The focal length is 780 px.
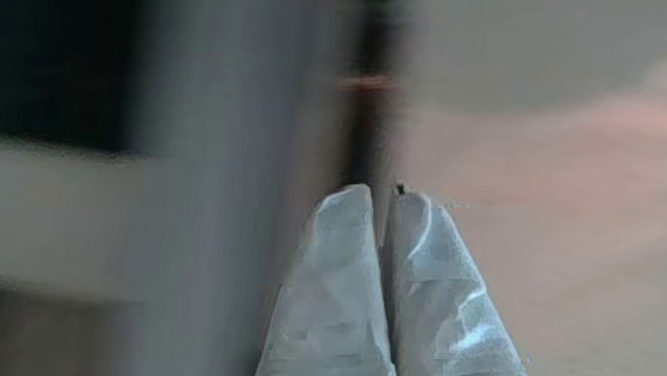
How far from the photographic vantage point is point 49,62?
555 mm

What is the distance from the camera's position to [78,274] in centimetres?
51.4

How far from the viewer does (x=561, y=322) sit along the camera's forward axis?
45.8 cm

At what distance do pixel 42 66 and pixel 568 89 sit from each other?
0.360 metres

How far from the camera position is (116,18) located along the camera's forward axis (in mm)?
553

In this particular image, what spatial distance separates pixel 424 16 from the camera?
0.516m

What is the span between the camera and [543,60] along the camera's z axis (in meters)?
0.497

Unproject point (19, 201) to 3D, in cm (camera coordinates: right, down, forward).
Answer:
(-22.0, 1.0, 53.5)

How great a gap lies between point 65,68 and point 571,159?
1.144 ft

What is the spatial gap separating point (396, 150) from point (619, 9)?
0.161 meters

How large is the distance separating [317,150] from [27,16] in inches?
9.53

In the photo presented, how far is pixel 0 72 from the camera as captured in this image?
1.842ft

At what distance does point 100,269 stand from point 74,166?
2.98 inches

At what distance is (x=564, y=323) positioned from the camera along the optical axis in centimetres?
45.8

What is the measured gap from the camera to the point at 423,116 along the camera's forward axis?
501 millimetres

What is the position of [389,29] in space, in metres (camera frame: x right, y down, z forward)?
(0.036, -0.102, 0.518)

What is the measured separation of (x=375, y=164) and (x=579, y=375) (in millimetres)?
177

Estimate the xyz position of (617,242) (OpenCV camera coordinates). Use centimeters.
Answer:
(16.7, 3.3, 46.4)
